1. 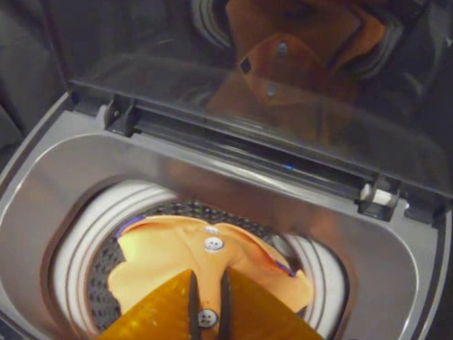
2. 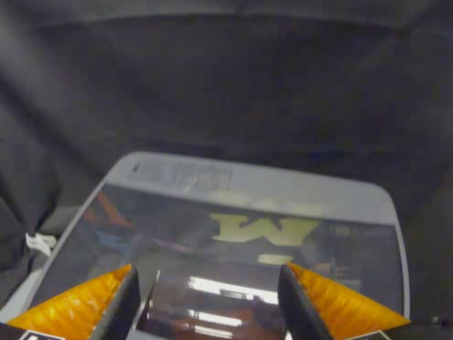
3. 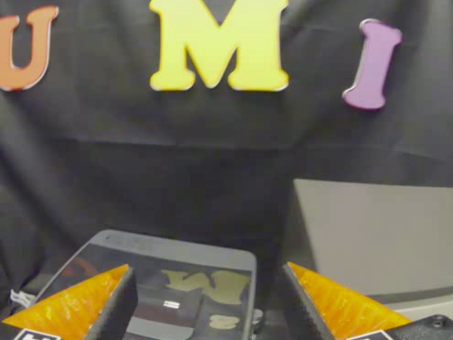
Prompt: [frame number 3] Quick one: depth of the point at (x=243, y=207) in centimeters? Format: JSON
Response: {"answer_cm": 48.0}

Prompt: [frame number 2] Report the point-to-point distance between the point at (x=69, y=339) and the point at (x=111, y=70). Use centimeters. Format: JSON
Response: {"answer_cm": 35.3}

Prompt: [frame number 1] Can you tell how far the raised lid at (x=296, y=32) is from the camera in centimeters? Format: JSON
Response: {"answer_cm": 15.0}

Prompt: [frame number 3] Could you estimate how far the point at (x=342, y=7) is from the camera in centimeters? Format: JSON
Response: {"answer_cm": 35.0}

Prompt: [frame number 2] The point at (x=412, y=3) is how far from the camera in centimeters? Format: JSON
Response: {"answer_cm": 22.3}

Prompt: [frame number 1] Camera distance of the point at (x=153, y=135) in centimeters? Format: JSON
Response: {"answer_cm": 22.7}

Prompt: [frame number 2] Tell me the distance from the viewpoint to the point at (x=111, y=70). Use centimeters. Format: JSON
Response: {"answer_cm": 33.8}

